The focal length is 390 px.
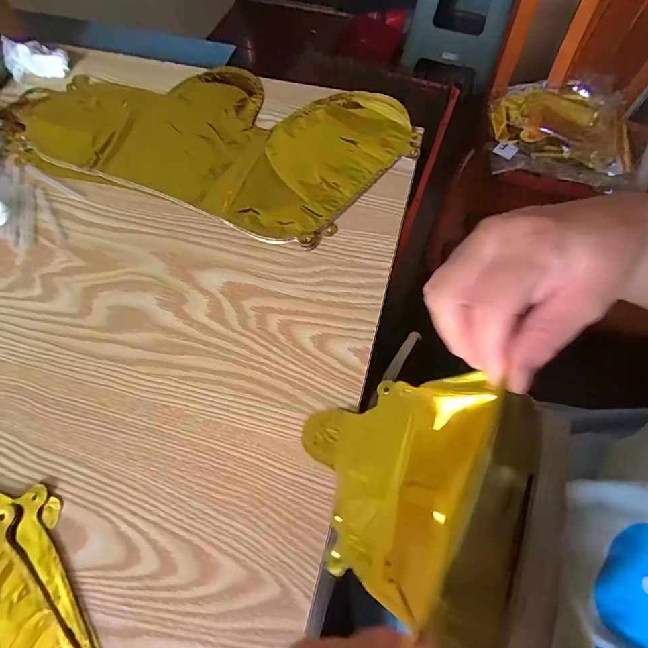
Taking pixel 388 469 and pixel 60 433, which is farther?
pixel 60 433

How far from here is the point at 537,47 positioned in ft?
3.98

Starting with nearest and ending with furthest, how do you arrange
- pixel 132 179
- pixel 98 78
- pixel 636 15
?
pixel 132 179 → pixel 98 78 → pixel 636 15

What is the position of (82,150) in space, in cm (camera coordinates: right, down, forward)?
(-26.5, -19.1, 42.9)

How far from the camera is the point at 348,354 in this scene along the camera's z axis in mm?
323

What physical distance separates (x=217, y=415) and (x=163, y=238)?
0.614ft

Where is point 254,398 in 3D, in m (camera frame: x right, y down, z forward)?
(-0.055, 0.060, 0.312)

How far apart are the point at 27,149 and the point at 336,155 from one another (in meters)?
0.34

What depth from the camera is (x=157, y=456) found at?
295 mm

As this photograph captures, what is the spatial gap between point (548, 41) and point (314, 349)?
1.42 metres

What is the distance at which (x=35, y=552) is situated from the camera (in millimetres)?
268

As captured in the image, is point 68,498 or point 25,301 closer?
point 68,498

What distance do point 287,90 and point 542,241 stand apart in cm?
40.6

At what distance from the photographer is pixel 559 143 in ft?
2.43

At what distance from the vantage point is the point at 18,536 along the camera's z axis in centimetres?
27.1

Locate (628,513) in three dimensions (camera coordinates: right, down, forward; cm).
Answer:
(14.0, 8.7, 18.0)

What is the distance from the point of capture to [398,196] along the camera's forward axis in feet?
1.29

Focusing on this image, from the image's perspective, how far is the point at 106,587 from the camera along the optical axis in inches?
10.28

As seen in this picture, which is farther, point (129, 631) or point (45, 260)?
point (45, 260)

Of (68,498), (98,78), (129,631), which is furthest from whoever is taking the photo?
(98,78)

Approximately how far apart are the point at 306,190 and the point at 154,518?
1.034 feet

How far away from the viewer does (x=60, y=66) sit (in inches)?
19.06

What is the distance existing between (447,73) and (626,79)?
38.59 inches
